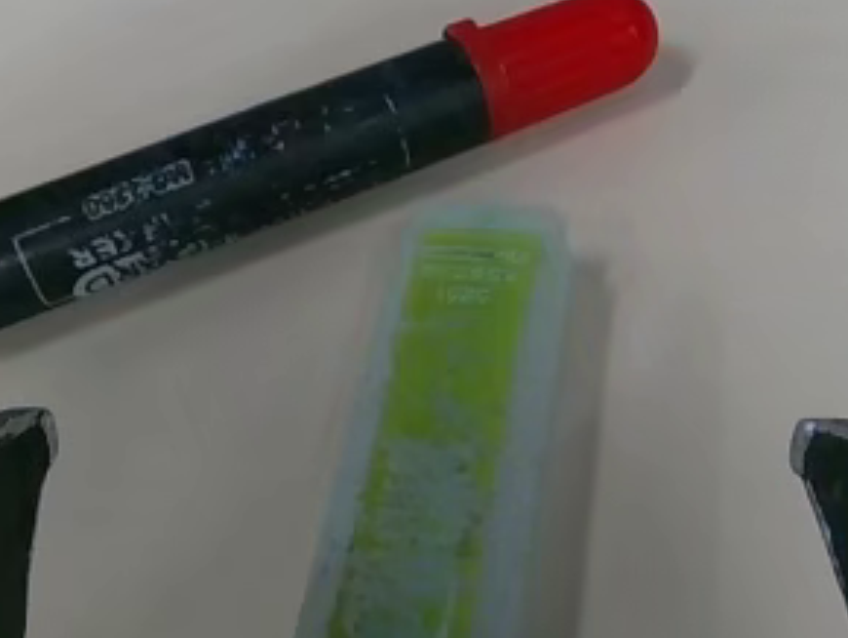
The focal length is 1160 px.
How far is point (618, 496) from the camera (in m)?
0.153
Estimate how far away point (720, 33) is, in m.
0.199
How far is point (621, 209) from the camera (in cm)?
18.0
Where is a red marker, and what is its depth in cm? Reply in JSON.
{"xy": [13, 261], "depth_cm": 17.3}
